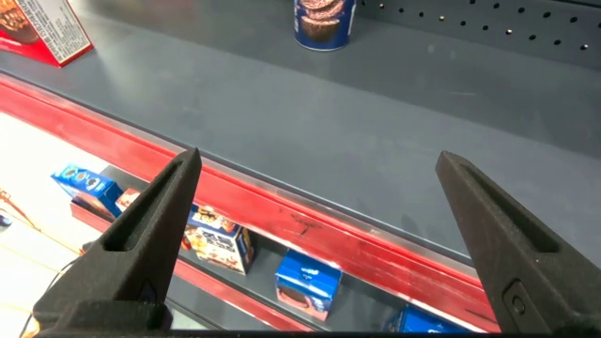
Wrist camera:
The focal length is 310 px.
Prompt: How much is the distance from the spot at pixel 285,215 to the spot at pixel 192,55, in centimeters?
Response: Roughly 24 centimeters in a straight line.

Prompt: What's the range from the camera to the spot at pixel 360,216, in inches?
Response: Approximately 10 inches.

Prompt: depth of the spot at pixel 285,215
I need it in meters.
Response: About 0.28 meters.

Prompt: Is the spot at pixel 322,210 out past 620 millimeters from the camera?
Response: no

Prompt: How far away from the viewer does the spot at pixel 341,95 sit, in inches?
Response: Maybe 14 inches.

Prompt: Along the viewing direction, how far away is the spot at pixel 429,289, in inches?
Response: 10 inches or so.

